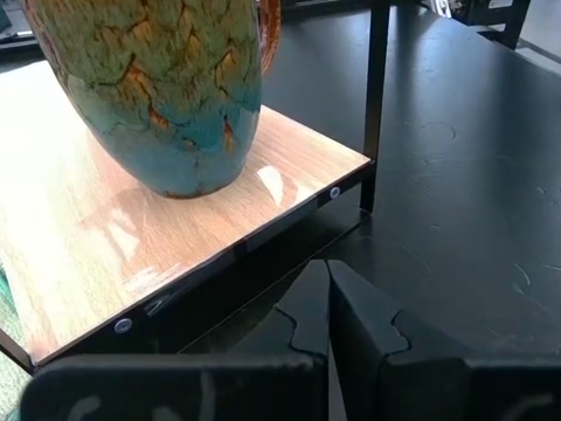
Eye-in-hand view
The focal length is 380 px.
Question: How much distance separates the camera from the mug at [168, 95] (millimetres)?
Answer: Roughly 163 millimetres.

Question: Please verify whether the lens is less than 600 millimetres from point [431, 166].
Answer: Yes.

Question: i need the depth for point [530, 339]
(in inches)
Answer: Roughly 7.2 inches.

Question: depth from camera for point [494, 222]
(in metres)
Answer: Roughly 0.243 metres.

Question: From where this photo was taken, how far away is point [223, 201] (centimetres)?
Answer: Roughly 21.8 centimetres.

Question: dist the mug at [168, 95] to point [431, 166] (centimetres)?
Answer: Roughly 21.4 centimetres.

